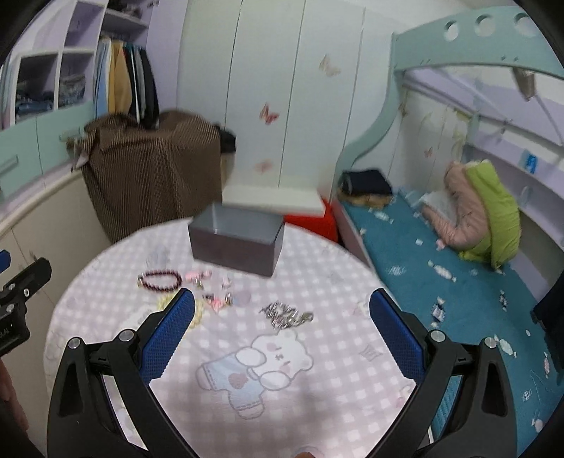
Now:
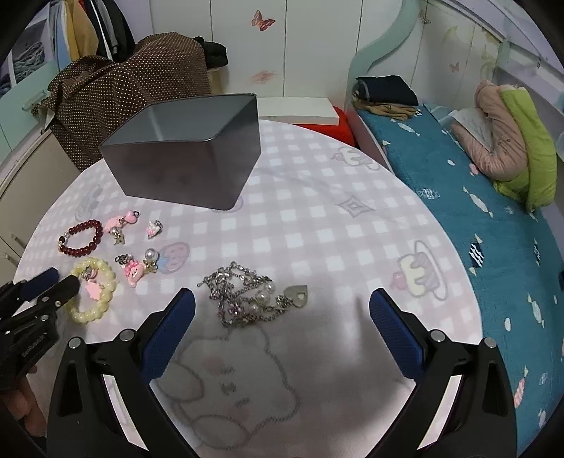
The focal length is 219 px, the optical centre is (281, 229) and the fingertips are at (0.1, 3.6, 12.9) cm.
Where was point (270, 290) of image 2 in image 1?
[296, 314]
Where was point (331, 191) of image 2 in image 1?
[322, 270]
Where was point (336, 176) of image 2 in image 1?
[324, 262]
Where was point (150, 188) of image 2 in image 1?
[217, 259]
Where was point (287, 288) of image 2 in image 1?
[303, 313]
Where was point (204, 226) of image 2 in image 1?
[257, 284]
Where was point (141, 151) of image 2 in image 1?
[218, 239]
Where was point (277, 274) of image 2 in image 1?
[298, 307]
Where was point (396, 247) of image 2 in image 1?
[355, 297]
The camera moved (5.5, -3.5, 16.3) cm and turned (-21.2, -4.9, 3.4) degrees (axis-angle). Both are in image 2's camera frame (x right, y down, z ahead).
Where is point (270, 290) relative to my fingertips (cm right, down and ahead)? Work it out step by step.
Match in image 1: (296, 314)
Lens distortion: too large to triangulate
Estimated depth ≈ 13.7 cm
Right of the camera = (x - centre x) * depth / focal length = (270 - 281) * 13.7 / 219 = -0.7 cm
Down from the camera = (y - centre y) * depth / focal length = (290 - 229) * 13.7 / 219 = 3.8 cm
From the fingertips = (right, down, depth) - fingertips = (-0.7, 3.8, 13.7) - (0.1, 3.6, 12.9) = (-0.8, 0.2, 0.8) cm
If I closed now, would that point be between the fingertips? maybe
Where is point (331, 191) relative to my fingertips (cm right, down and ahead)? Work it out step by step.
Match in image 1: (322, 270)
Lens distortion: small
Corrected for the turn = (322, 270) rotated by (21.2, 4.9, -3.4) degrees = (342, 185)
Parallax in x = 342 - 331 = 11 px
Pixels from centre = 342 - 281 = 61 px
Depth = (focal length * move right - pixels from centre * move ahead) / parallax = (219 * 5.5 - 61 * 16.3) / 11 = (1204.5 - 994.3) / 11 = 210.2 / 11 = 19.1 cm
Right of the camera ≈ 4.5 cm
Down from the camera ≈ -3.5 cm
From the fingertips = (right, down, depth) - fingertips = (4.5, -3.5, 19.1) - (0.1, 3.6, 12.9) = (4.4, -7.1, 6.2) cm
If I closed now, would that point be between the fingertips? no
